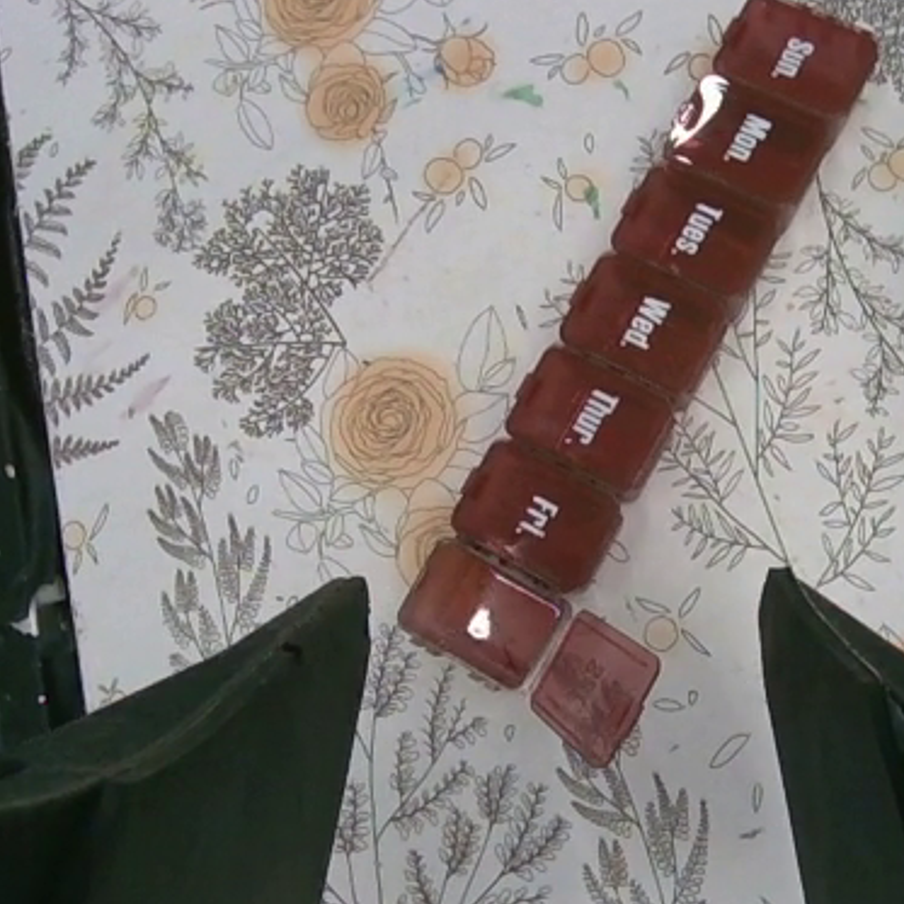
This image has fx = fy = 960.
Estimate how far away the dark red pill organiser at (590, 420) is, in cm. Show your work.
Real size: about 19.6 cm
Edges: (506, 688), (845, 25)
Size in the image = sqrt((845 - 506)^2 + (688 - 25)^2) = 745 px
Depth = focal length * real size / size in the image = 960 * 19.6 / 745 = 25.3 cm
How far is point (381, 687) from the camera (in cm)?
26.4
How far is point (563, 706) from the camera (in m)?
0.221
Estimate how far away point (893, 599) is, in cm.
24.9
